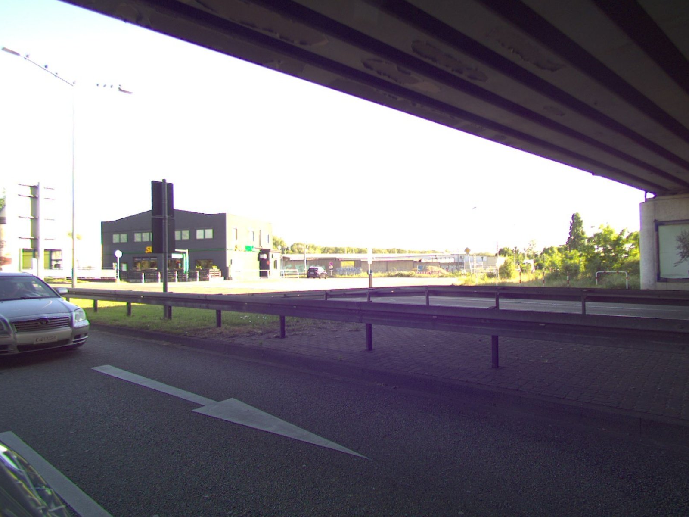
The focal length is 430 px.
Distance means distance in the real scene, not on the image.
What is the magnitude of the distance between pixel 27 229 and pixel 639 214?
30307mm

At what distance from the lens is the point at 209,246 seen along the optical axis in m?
48.9

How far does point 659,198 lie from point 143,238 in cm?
5077

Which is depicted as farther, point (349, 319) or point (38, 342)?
point (38, 342)

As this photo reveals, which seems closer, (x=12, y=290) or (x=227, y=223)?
(x=12, y=290)

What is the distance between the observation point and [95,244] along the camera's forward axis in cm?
6734

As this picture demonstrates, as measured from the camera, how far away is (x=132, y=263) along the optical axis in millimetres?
52637

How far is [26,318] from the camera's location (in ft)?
24.3

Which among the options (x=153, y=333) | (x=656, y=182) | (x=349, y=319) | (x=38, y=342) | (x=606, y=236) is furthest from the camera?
(x=606, y=236)

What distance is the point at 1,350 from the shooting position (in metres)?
7.17

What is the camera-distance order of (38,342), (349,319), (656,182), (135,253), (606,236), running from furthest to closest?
(135,253)
(606,236)
(656,182)
(38,342)
(349,319)

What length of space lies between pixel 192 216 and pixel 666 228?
44450 mm

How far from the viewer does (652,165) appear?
57.1 ft

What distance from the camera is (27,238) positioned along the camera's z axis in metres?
21.4

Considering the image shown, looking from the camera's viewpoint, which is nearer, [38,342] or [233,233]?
[38,342]

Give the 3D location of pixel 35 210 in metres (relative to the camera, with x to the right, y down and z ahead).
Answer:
(-15.08, -2.29, 21.66)

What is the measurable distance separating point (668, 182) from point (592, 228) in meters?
35.5

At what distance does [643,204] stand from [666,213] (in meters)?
1.08

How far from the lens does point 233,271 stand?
48.4 m

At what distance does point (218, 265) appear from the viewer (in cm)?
4848

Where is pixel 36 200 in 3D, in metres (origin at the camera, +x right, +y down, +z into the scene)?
(-15.05, -2.74, 21.66)

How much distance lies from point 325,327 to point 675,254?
1965 cm

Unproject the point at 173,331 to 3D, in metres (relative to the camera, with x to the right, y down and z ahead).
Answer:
(-3.49, 1.46, 8.95)
